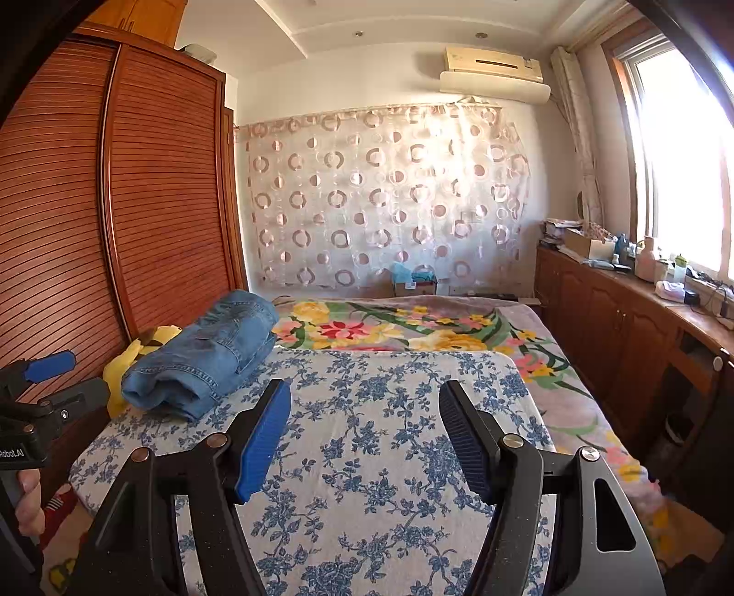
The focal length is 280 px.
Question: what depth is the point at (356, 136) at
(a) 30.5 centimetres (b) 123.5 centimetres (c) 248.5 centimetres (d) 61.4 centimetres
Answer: (b) 123.5 centimetres

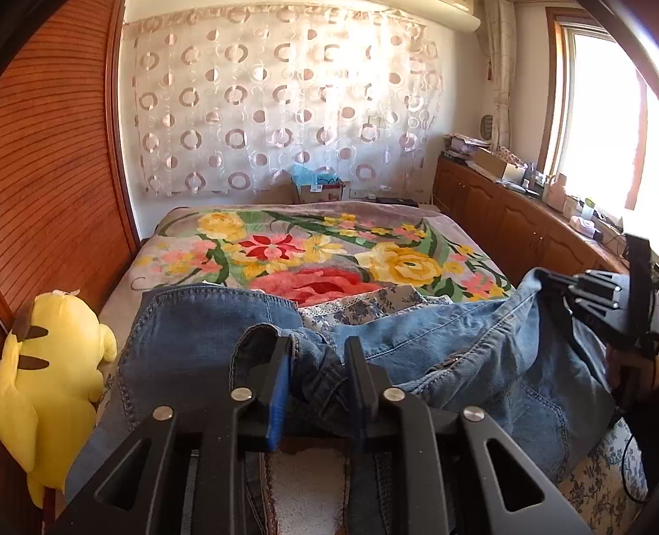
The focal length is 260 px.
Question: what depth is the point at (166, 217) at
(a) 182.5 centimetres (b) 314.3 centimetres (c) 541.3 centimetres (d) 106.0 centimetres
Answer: (d) 106.0 centimetres

